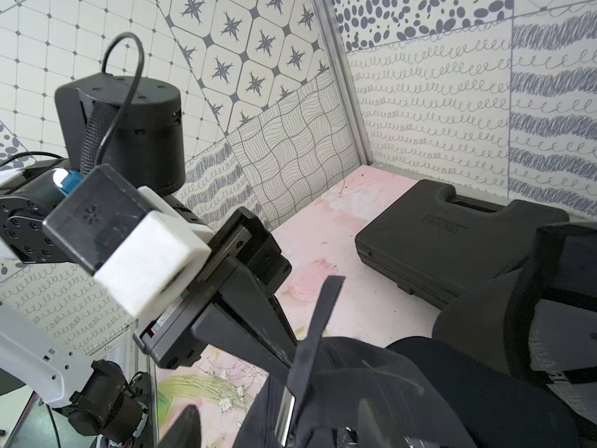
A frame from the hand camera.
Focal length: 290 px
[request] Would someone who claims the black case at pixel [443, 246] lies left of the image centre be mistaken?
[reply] yes
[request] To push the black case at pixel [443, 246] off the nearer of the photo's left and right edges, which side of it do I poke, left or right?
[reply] left
